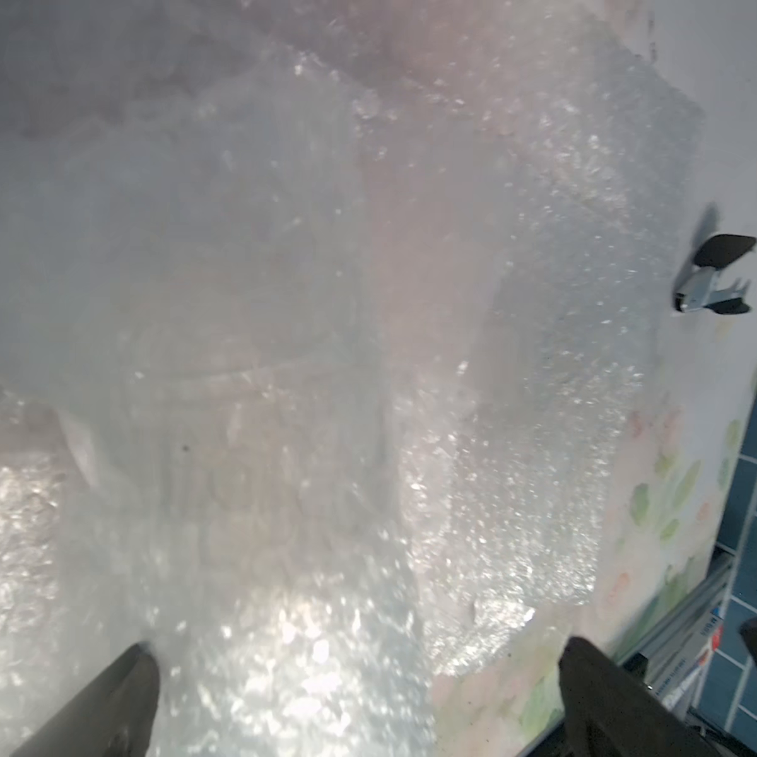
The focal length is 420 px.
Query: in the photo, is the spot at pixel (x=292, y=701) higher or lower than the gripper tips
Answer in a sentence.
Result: The spot at pixel (x=292, y=701) is lower in the photo.
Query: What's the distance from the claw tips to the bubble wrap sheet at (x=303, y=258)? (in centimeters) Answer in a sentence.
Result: From the fingertips, the distance to the bubble wrap sheet at (x=303, y=258) comes to 11 cm.
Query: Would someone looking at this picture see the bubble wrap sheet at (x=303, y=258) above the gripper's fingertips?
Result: Yes.
